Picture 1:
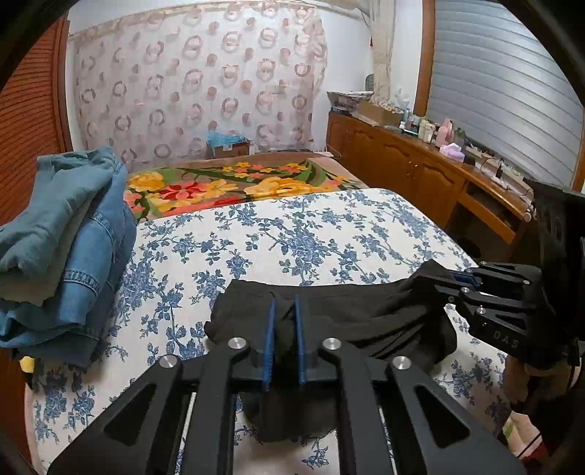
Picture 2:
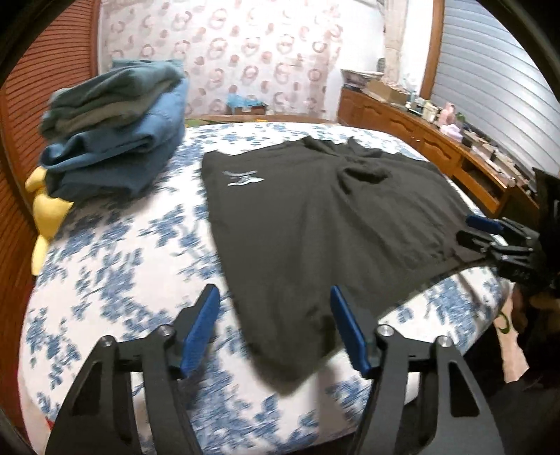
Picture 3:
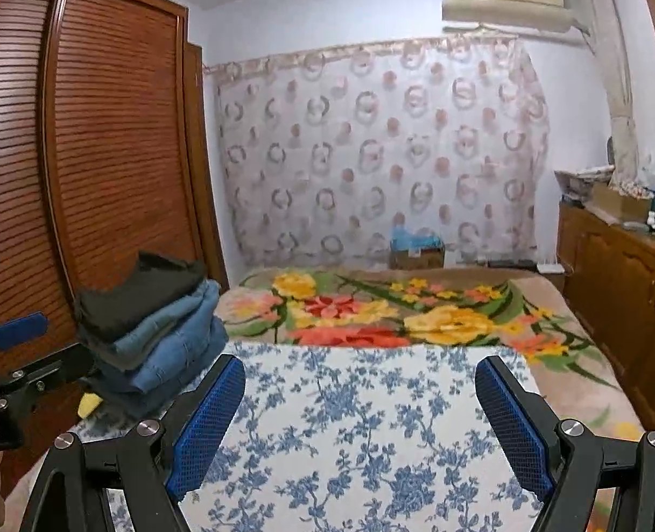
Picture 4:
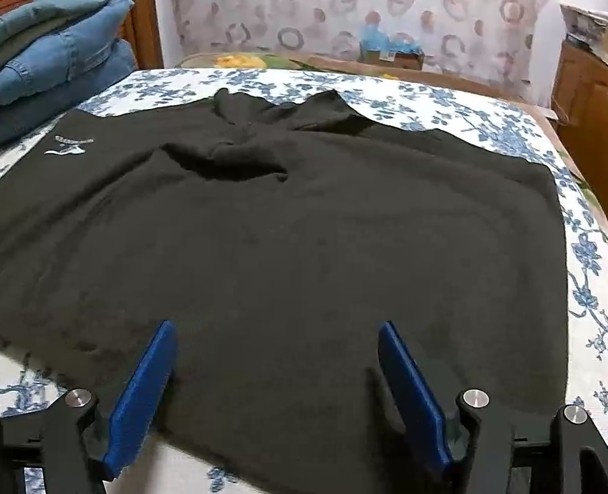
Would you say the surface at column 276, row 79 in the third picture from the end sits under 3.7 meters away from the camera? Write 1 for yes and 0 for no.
1
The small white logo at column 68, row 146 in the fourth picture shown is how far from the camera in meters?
The camera sees the small white logo at column 68, row 146 in the fourth picture shown at a depth of 0.300 meters.
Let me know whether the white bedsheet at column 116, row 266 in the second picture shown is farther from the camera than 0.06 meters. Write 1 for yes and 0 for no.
1
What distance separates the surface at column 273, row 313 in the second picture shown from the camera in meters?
The depth of the surface at column 273, row 313 in the second picture shown is 0.129 meters.
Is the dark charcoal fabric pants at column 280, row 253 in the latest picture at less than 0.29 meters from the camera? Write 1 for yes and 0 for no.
1
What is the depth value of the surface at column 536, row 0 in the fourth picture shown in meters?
The surface at column 536, row 0 in the fourth picture shown is at a depth of 1.377 meters.
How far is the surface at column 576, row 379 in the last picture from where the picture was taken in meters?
The camera is separated from the surface at column 576, row 379 in the last picture by 0.156 meters.
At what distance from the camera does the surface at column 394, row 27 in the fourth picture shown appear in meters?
Looking through the camera, the surface at column 394, row 27 in the fourth picture shown is about 1.772 meters away.
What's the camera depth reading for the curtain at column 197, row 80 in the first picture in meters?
Looking through the camera, the curtain at column 197, row 80 in the first picture is about 1.341 meters away.
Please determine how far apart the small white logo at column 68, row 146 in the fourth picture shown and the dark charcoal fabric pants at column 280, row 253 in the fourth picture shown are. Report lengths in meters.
The 3D distance between the small white logo at column 68, row 146 in the fourth picture shown and the dark charcoal fabric pants at column 280, row 253 in the fourth picture shown comes to 0.252 meters.
